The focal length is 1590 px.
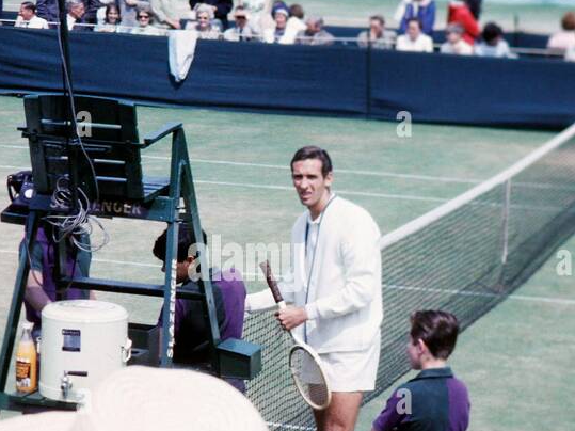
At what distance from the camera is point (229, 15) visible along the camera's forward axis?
10974 mm

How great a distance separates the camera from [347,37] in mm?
18420

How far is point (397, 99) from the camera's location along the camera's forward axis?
18187mm

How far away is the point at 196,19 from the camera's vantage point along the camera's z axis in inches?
390

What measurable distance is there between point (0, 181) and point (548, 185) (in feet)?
26.1

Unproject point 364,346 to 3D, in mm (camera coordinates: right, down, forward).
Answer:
(393, 668, 8097)

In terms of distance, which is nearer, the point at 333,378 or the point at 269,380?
the point at 333,378

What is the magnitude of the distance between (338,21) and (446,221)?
553cm

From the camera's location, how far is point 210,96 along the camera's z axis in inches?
406

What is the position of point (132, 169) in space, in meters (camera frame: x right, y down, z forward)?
(-0.74, -0.22, 7.56)

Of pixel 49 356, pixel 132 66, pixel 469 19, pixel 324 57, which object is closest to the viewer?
pixel 49 356

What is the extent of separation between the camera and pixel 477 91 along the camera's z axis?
20.0m

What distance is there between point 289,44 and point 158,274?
2064 mm

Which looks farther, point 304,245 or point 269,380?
point 269,380

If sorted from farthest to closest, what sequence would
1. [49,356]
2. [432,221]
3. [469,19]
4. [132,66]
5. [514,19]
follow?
[514,19], [469,19], [432,221], [132,66], [49,356]

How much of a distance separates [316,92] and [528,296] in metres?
2.82

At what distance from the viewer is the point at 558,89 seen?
65.3 feet

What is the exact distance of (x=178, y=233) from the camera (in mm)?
7861

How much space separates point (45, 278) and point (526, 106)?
12876 mm

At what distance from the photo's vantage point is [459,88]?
782 inches

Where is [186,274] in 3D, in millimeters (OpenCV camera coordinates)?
(-504, 294, 7877)

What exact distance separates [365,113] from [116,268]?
6.63 metres

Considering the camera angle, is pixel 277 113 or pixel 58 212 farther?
pixel 277 113
